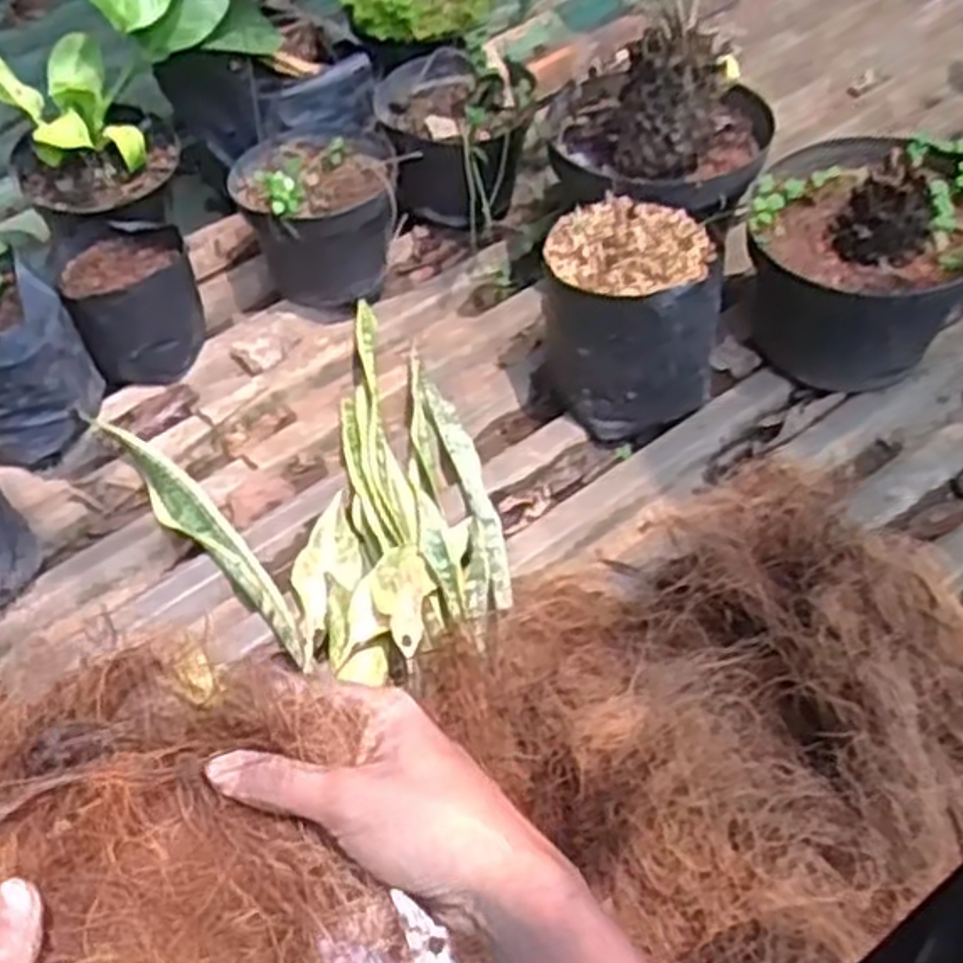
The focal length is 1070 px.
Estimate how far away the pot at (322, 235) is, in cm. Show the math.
Edges: (316, 131), (316, 313)
True size ≈ 19.6 cm
Size in pixels = 313 - 131 = 182 px
Distance = focal length · true size / size in pixels = 1070 · 19.6 / 182 = 115.2 cm
